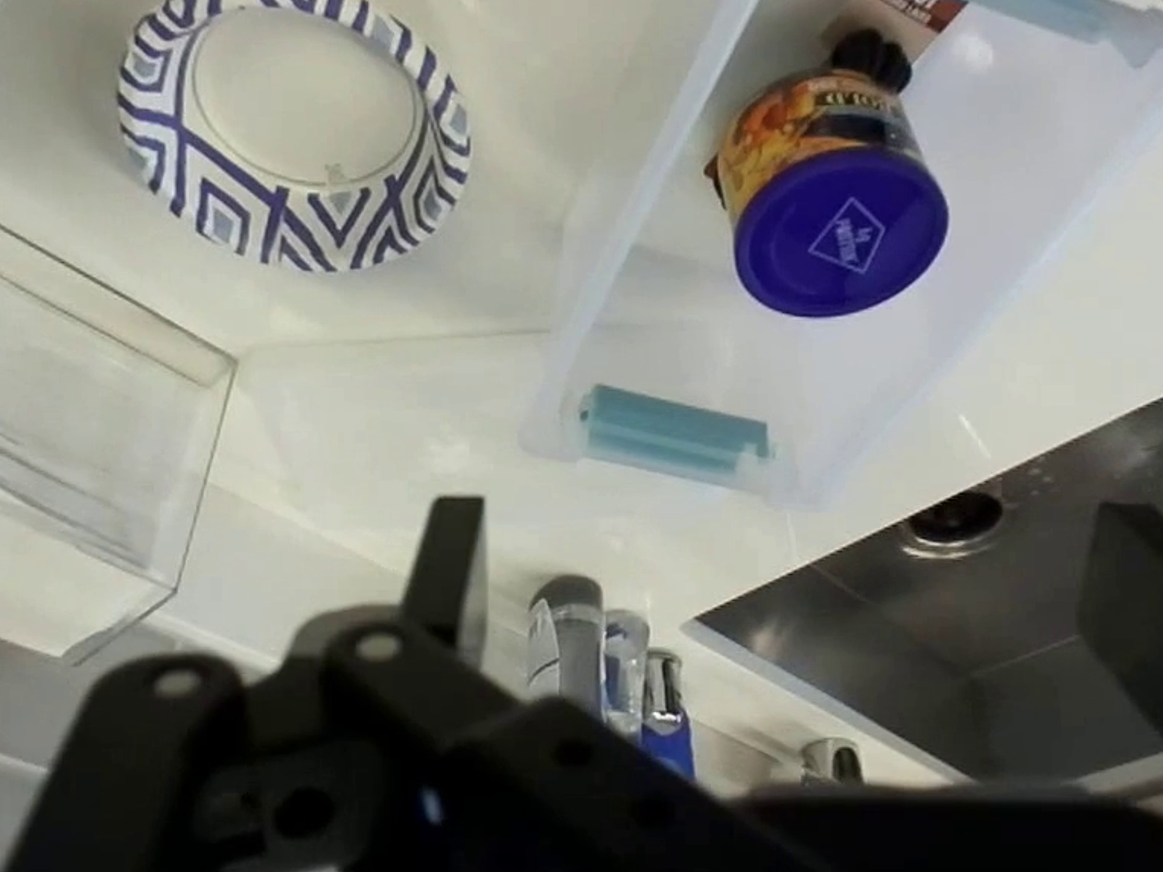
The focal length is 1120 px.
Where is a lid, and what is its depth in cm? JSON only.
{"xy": [837, 241], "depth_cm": 44.9}
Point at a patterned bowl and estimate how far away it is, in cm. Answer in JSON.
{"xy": [329, 210], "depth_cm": 53.9}
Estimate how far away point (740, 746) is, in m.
1.064
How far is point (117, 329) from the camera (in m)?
0.620
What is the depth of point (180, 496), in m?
0.607
